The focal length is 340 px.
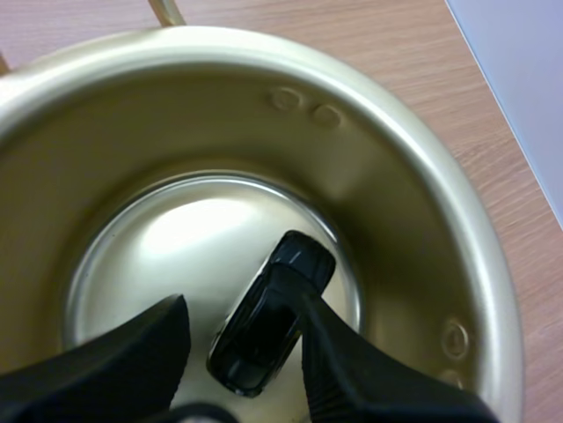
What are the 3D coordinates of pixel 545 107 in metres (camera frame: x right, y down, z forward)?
(0.149, -0.061, 0.192)

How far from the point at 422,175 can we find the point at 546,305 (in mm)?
132

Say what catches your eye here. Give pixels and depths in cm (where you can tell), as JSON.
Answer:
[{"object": "small black toy car", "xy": [262, 333]}, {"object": "pot", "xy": [399, 142], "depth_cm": 10.7}]

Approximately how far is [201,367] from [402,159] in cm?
11.3

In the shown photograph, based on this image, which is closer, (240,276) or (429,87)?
(240,276)

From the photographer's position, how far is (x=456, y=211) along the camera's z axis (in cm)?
10.4

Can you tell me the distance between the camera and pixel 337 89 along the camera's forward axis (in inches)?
4.17

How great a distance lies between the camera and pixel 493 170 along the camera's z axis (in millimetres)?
191

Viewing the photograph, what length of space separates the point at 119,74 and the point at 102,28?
4.03 inches

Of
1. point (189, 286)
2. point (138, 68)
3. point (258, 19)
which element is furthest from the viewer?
point (258, 19)

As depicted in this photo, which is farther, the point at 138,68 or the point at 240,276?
the point at 240,276

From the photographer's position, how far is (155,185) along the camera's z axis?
0.490 feet

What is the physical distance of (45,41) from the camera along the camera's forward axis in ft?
0.534

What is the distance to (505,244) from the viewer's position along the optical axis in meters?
0.181

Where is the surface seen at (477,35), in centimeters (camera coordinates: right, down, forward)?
(11.7, -10.8, 20.4)

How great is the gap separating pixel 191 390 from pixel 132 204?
0.268 ft

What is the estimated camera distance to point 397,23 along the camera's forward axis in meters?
0.205

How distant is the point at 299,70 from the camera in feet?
0.342
